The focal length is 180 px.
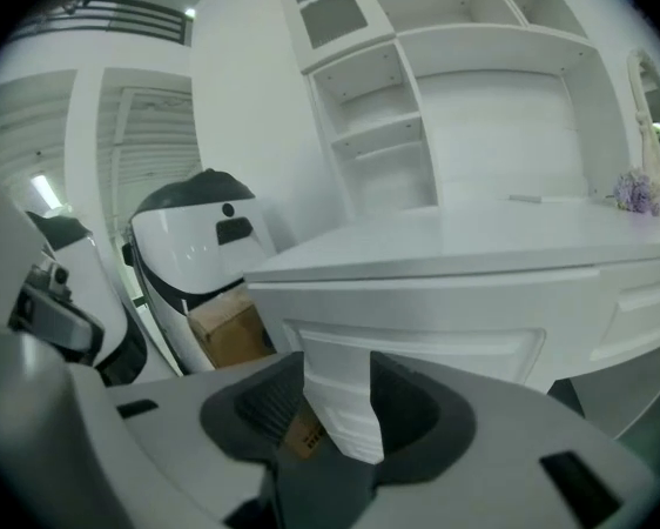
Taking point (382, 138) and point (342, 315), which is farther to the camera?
point (382, 138)

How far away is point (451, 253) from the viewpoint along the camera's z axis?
12.2 cm

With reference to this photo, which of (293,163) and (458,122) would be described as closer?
(458,122)

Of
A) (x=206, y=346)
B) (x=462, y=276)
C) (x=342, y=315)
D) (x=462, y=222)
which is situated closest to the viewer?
(x=462, y=276)

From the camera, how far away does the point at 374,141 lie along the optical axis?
49.8 cm

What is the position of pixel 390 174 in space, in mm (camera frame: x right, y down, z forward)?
(231, -348, 622)

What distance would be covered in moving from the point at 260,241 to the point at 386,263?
69.9 centimetres

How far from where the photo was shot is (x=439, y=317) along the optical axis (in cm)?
13.1

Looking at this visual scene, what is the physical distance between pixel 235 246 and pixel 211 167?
962mm

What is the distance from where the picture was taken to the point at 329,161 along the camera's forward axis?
479 mm

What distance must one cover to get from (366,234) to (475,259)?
0.184 meters

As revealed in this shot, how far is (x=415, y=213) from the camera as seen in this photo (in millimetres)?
402

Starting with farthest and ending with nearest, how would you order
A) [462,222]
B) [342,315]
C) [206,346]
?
1. [206,346]
2. [462,222]
3. [342,315]

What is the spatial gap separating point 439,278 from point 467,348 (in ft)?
0.257

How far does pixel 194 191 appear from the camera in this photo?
19.66 inches

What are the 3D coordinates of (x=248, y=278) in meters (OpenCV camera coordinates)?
(-0.115, 0.019, 0.237)

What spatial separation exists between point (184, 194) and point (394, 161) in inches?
29.47

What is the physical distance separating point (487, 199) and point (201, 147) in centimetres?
184.1

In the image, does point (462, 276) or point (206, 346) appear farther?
point (206, 346)

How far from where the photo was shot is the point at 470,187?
0.507 m

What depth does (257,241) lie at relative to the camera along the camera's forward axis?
0.730 meters

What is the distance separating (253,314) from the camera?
34.4cm

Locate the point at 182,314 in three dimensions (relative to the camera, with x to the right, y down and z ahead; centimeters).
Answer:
(-47.0, 15.6, 46.2)
